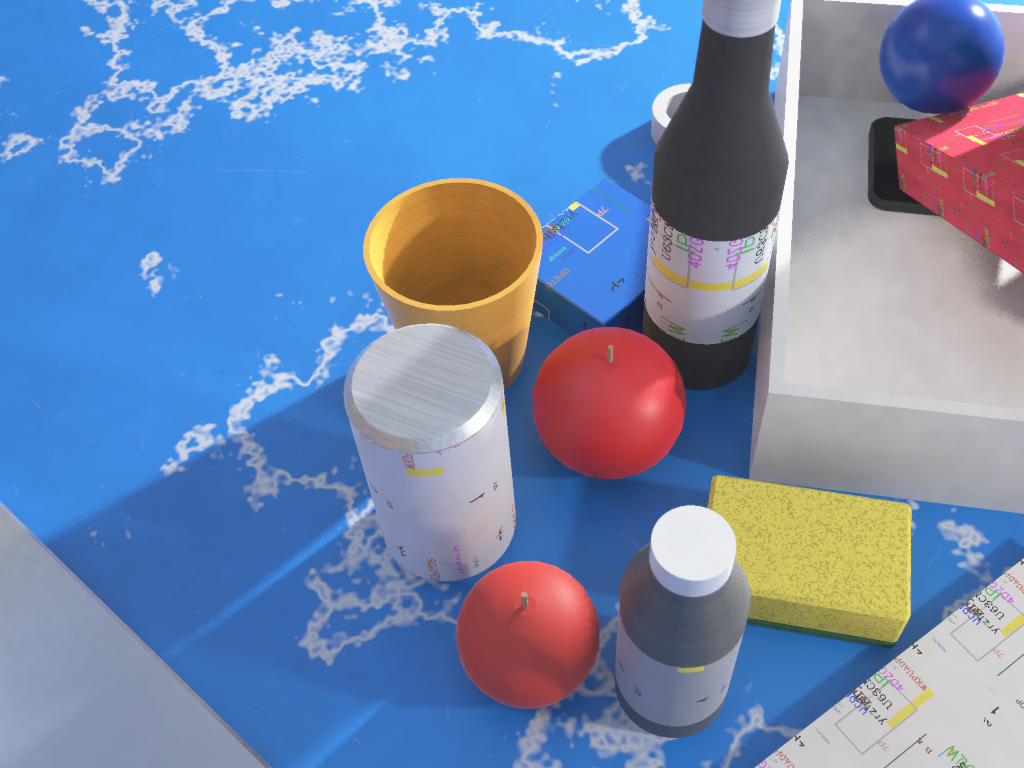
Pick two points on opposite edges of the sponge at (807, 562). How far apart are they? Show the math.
Real span ≈ 6.6 cm
Endpoints: (797, 632), (819, 490)
Span in pixels = sqrt((819 - 797)^2 + (632 - 490)^2) = 144 px
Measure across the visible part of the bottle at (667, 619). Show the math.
Real span ≈ 4.8 cm
Endpoints: (618, 616), (744, 626)
Span in pixels = sqrt((744 - 618)^2 + (626 - 616)^2) = 126 px
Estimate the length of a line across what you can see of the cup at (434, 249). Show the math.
Real span ≈ 9.0 cm
Endpoints: (375, 216), (532, 304)
Span in pixels = sqrt((532 - 375)^2 + (304 - 216)^2) = 180 px
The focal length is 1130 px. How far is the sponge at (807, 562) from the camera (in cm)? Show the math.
Depth = focal length * real span / span in pixels = 1130 * 6.6 / 144 = 51.8 cm
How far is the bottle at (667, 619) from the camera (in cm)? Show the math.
Depth = focal length * real span / span in pixels = 1130 * 4.8 / 126 = 43.0 cm
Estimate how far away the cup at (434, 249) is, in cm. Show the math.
Depth = focal length * real span / span in pixels = 1130 * 9.0 / 180 = 56.5 cm
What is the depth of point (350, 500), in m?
0.575
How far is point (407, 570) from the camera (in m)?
0.545
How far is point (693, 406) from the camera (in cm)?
59.8
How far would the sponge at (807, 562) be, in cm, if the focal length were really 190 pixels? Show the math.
Depth = focal length * real span / span in pixels = 190 * 6.6 / 144 = 8.7 cm
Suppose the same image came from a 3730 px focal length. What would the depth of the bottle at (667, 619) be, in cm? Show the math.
Depth = focal length * real span / span in pixels = 3730 * 4.8 / 126 = 142.1 cm
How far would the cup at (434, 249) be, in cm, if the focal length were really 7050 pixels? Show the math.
Depth = focal length * real span / span in pixels = 7050 * 9.0 / 180 = 352.5 cm
